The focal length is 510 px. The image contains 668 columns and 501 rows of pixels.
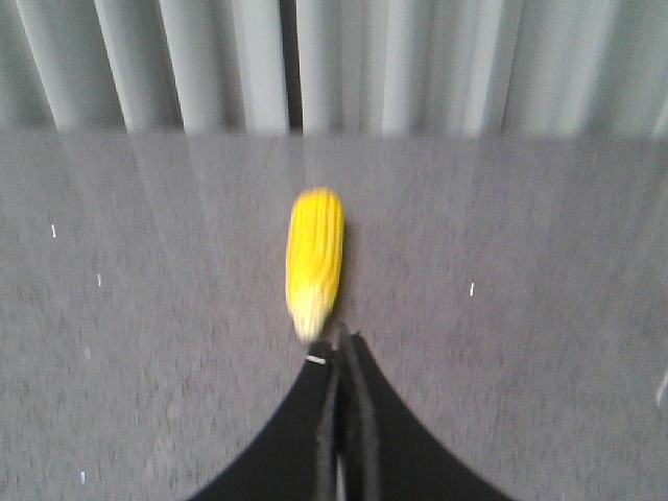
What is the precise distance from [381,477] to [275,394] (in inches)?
12.56

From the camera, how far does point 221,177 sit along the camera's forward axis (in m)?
0.621

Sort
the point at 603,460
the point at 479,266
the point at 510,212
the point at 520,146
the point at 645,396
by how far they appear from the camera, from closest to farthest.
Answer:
1. the point at 603,460
2. the point at 645,396
3. the point at 479,266
4. the point at 510,212
5. the point at 520,146

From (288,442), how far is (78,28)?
2.521ft

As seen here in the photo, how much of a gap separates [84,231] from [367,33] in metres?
0.415

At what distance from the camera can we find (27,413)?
36.0 cm

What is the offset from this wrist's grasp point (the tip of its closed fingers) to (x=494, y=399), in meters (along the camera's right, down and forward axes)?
(0.112, 0.081, 0.248)

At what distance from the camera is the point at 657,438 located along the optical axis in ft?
1.110

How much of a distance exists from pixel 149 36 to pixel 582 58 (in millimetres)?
566

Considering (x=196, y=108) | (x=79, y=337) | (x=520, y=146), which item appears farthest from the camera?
(x=196, y=108)

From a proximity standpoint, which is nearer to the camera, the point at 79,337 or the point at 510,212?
the point at 79,337

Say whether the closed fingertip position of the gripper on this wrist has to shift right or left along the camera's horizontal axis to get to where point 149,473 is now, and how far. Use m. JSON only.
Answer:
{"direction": "left", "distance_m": 0.116}

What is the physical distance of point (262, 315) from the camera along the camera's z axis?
433mm

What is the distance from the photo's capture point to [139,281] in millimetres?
471

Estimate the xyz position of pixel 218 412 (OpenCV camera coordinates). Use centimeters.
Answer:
(-7.8, 12.1, 35.9)

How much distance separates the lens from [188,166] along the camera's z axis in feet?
2.124

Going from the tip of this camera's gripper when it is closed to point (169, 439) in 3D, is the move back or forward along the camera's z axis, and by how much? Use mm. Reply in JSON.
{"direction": "forward", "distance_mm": 227}

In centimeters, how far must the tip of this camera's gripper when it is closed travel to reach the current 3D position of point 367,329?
30.6

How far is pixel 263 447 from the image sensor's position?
0.241 ft

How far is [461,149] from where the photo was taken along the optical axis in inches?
26.61

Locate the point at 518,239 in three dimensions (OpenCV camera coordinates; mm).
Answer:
(187, 1, 514)

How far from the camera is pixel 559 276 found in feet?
1.536

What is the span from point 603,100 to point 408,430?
0.746m

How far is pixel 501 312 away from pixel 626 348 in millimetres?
94

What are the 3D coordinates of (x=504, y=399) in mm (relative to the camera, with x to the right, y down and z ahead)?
(123, 113, 365)

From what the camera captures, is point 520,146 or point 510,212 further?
point 520,146
